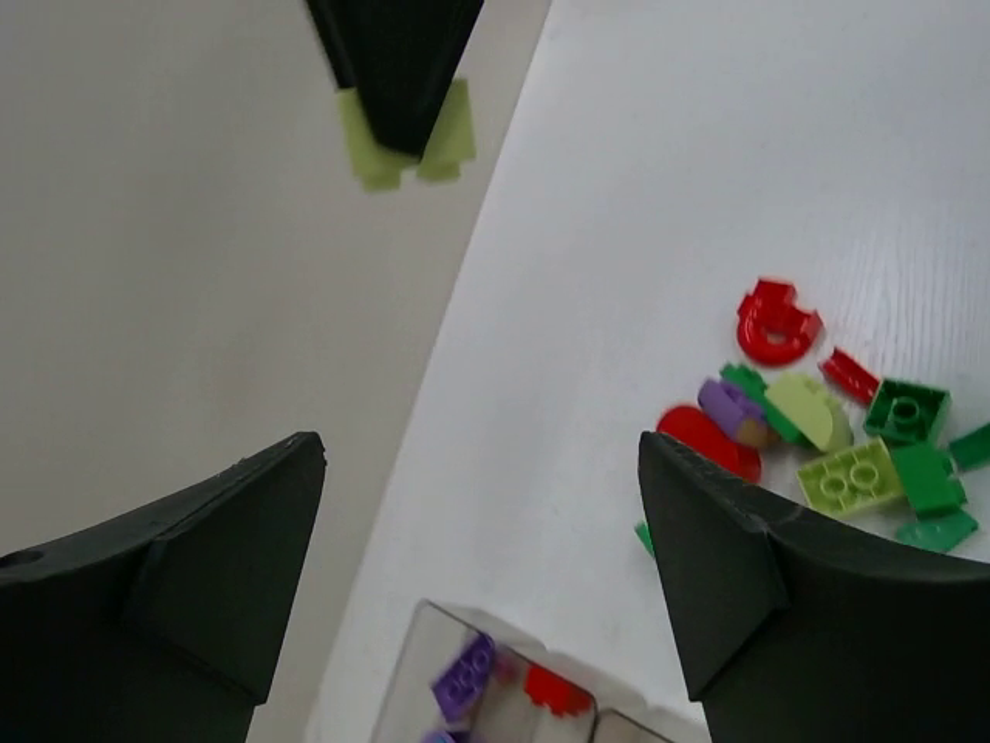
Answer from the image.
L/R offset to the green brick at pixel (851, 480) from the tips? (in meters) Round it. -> right: 0.20 meters
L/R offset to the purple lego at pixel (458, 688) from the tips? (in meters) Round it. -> left: 0.02 meters
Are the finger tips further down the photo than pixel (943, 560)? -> no
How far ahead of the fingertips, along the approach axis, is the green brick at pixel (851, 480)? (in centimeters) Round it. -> 8 centimeters
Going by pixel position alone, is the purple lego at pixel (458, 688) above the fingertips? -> no
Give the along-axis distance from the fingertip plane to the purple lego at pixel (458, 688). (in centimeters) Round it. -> 2 centimeters
